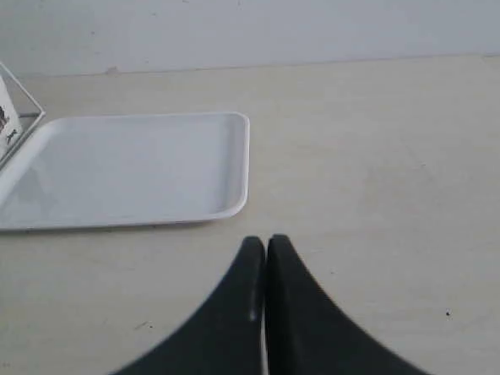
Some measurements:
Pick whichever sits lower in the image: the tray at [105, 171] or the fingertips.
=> The fingertips are lower in the image.
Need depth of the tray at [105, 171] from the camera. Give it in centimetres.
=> I'd say 44.2 centimeters.
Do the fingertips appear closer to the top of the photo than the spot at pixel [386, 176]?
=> No.
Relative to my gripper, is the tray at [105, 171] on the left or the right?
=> Left, as far as I can tell.
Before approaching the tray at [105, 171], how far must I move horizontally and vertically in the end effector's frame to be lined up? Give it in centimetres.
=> Shift 16.8 centimeters to the left and 9.9 centimeters down.
